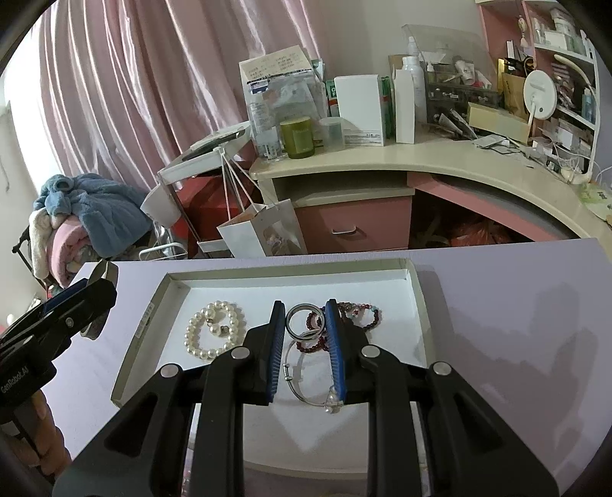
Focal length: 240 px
Q: What's the camera depth reading for the point at (179,377)? [inches]
A: Looking through the camera, the point at (179,377) is about 2.4 inches away.
Q: Now determine: the point at (447,303) or the point at (199,304), which is farther from the camera?
A: As for the point at (447,303) and the point at (199,304), the farther away is the point at (199,304).
Q: What's the distance to the point at (182,159) from the camera position? [inches]
A: The point at (182,159) lies at roughly 23.9 inches from the camera.
Q: What distance is the point at (376,157) from the camera at? [inches]
A: The point at (376,157) sits 19.7 inches from the camera.
Q: How far back from the lens is the point at (179,285)? [inches]
A: In camera coordinates, the point at (179,285) has a depth of 11.2 inches.
